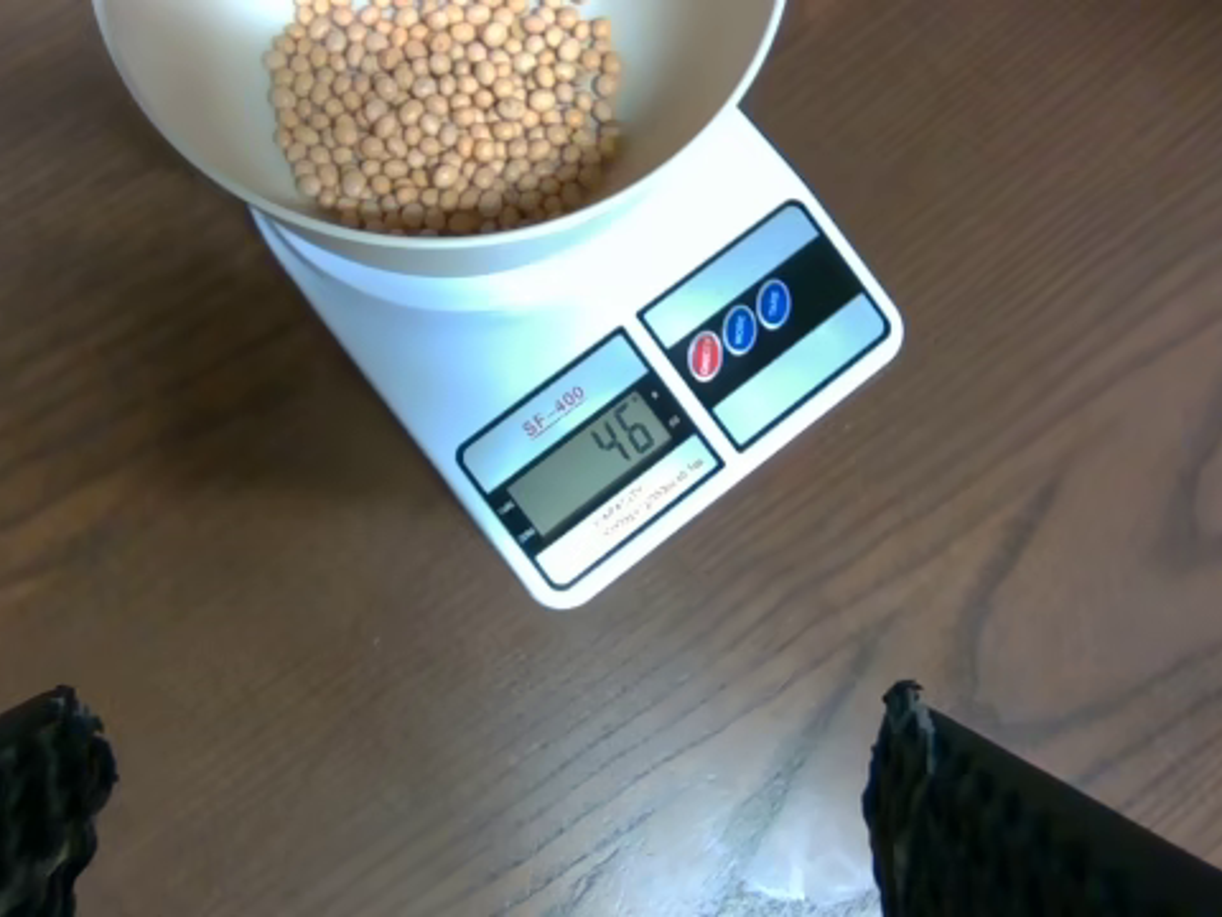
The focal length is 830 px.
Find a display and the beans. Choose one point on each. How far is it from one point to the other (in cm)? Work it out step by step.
Display: pixel (612, 439), depth ≈ 25.9 cm
Beans: pixel (441, 103), depth ≈ 24.3 cm
Offset in the image plane ≈ 11.2 cm
Depth offset = 25.9 − 24.3 = 1.6 cm
Total distance = √(offset in the image plane² + depth offset²) = √(11.2² + 1.6²) = 11.3 cm
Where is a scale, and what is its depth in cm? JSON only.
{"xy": [556, 357], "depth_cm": 25.9}
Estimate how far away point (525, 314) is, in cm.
25.9
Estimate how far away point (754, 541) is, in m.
0.272
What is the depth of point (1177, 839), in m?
0.258
